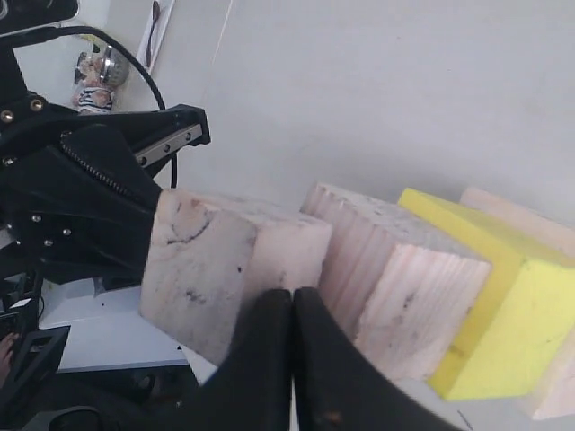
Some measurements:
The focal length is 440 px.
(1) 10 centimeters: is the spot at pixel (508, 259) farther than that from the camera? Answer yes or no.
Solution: yes
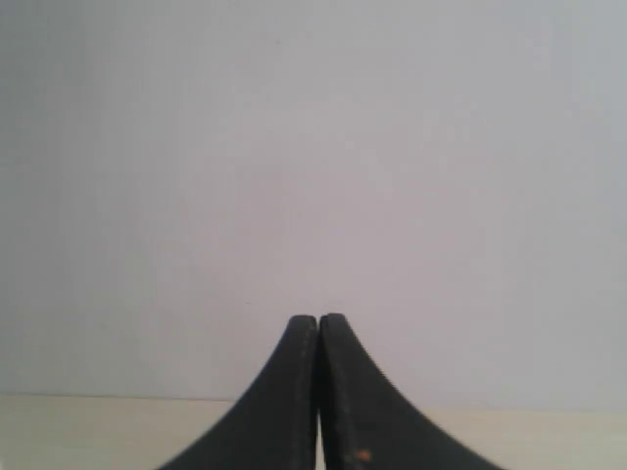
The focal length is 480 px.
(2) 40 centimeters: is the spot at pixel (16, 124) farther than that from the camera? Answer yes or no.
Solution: yes
